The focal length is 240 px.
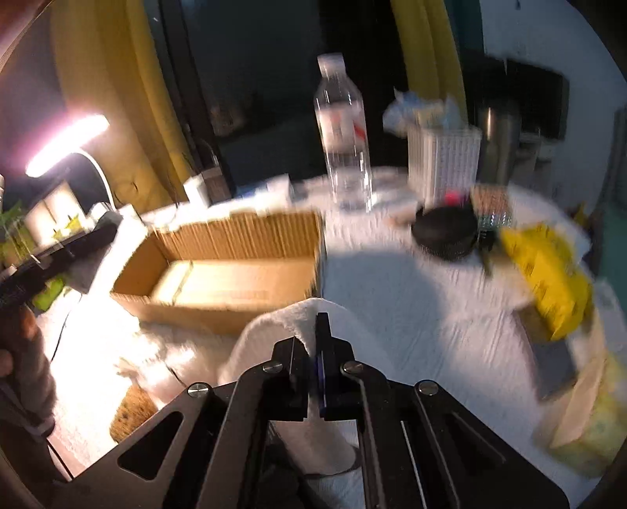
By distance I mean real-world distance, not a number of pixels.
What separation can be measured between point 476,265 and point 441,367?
135 mm

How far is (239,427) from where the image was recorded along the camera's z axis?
4.9cm

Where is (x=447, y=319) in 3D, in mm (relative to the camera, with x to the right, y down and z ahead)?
(130, 60, 197)

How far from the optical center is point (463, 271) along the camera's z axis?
0.763ft

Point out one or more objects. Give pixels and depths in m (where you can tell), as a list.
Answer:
- white towel (270, 337)
- black round case (447, 231): 0.228 m
- yellow bag (549, 270)
- box (243, 239): 0.290 m

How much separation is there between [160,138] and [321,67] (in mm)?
467

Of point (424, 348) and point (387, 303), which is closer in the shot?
point (424, 348)

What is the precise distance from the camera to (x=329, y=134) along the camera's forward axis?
28.0 centimetres

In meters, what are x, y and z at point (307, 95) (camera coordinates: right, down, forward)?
(-0.008, -0.550, 0.694)

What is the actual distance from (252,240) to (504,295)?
0.988 feet

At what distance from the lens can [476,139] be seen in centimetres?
25.7

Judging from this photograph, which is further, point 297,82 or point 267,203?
point 297,82

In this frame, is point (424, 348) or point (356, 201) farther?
point (356, 201)

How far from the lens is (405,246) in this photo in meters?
0.281

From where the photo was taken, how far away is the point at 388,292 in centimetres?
23.7

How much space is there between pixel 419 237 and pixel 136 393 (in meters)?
0.345

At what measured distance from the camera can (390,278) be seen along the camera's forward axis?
0.250 meters

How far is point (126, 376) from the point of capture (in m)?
0.184
